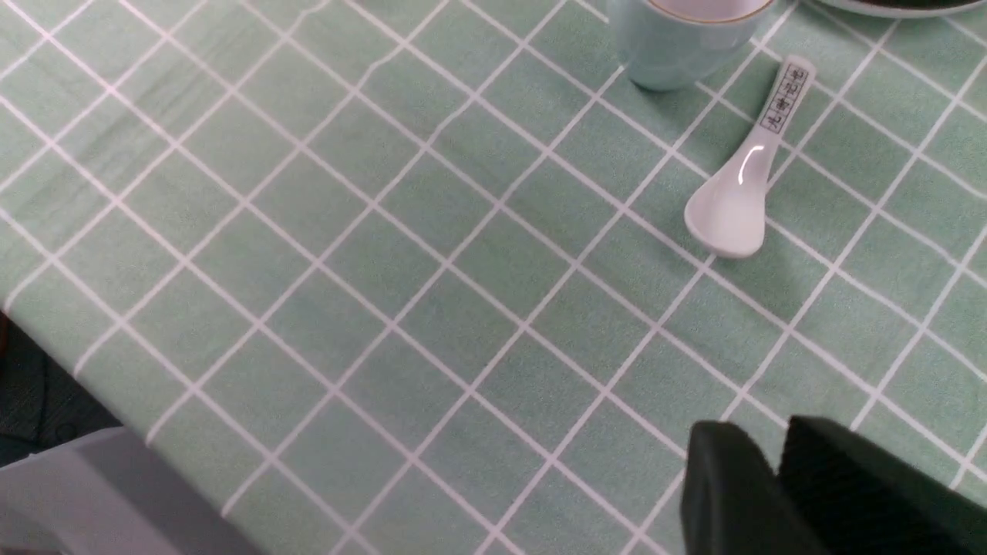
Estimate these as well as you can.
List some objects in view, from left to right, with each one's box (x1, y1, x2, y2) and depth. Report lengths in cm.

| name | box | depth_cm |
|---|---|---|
| light blue cup | [608, 0, 774, 90] | 30.5 |
| white ceramic spoon | [685, 56, 816, 258] | 32.5 |

